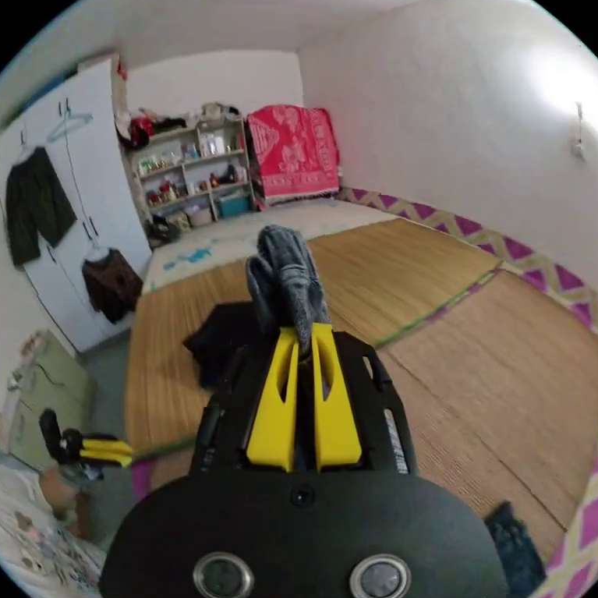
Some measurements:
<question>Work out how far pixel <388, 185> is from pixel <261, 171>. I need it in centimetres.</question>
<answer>Approximately 126.9 centimetres.</answer>
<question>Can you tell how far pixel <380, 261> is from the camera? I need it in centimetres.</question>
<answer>Approximately 116.2 centimetres.</answer>
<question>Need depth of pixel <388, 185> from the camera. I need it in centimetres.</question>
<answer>Approximately 187.4 centimetres.</answer>
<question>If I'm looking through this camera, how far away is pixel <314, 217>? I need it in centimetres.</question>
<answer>Approximately 196.4 centimetres.</answer>
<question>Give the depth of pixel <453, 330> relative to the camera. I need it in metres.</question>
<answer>Approximately 0.701 metres.</answer>
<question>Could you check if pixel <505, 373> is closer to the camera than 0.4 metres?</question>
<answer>No.</answer>
